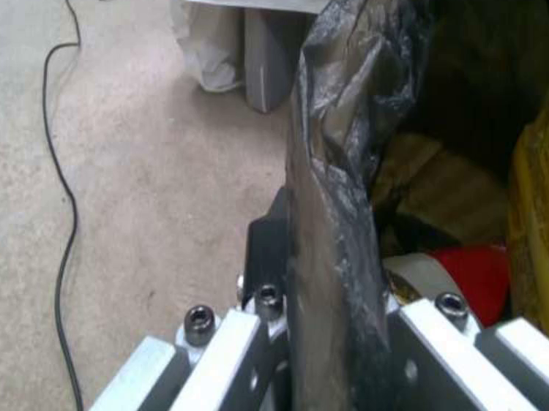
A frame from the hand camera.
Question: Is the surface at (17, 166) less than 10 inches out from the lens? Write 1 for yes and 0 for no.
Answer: 0

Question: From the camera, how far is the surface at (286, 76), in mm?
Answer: 757 millimeters

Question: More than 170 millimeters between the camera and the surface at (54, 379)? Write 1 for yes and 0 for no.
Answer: 1

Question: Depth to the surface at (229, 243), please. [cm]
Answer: 54.7 centimeters

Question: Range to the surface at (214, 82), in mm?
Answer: 790 millimeters

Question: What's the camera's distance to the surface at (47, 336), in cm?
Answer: 44.9 centimeters

